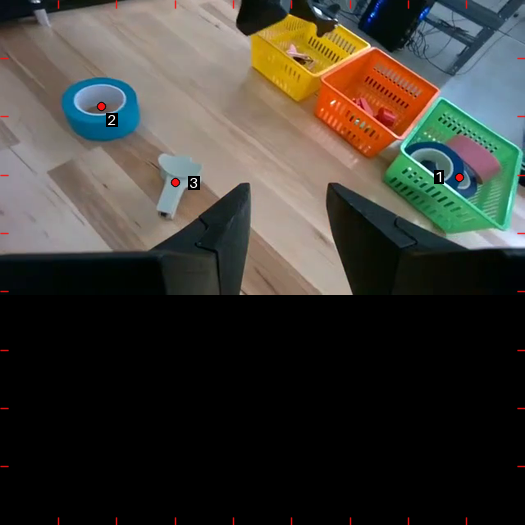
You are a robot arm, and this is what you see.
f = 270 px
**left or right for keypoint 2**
left

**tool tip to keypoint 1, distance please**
about 247 mm

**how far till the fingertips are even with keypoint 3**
about 94 mm

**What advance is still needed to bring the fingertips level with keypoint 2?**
about 167 mm

